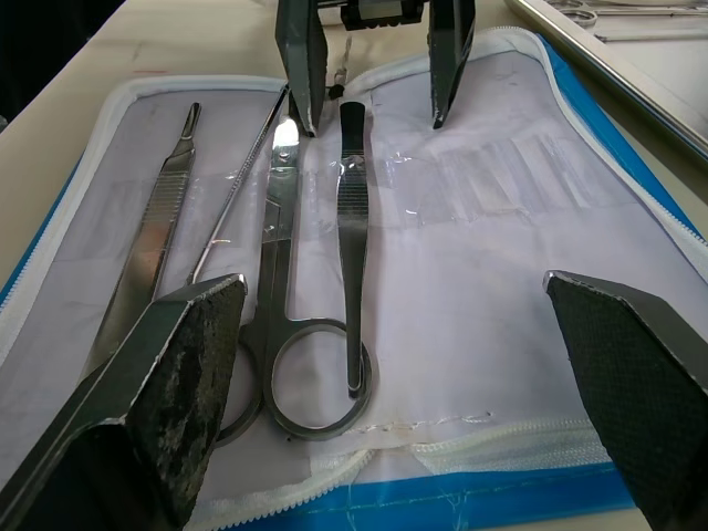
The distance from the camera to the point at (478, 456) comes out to 8 centimetres.
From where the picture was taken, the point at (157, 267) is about 11 centimetres away.
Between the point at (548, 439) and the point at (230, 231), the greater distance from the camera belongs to the point at (230, 231).
